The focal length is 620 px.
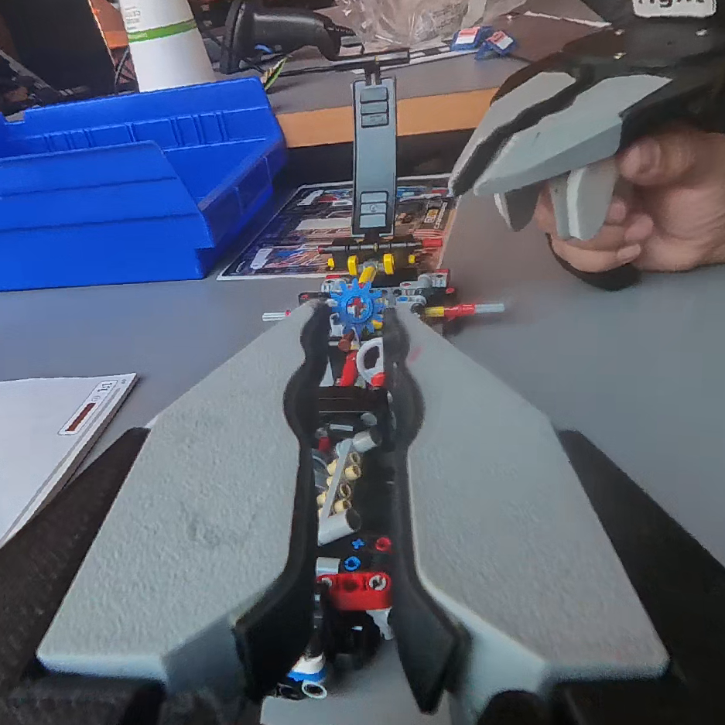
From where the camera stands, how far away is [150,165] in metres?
0.397

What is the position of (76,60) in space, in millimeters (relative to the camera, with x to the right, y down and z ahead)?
(-378, -395, 815)

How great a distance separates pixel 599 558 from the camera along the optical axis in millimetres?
75

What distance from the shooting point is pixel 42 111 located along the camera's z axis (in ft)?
1.973

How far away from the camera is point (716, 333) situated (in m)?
0.307

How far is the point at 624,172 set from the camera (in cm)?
27.9

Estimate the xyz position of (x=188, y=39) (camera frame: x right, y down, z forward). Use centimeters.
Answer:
(-17.5, -32.0, 61.7)

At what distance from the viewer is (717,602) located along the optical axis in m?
0.070

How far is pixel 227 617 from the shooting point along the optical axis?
0.067m

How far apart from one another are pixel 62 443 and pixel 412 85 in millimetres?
461

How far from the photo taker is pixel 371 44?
2.420 feet

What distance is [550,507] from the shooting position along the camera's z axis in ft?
0.269

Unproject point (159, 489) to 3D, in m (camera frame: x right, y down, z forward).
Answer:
(-0.028, 0.017, 0.084)
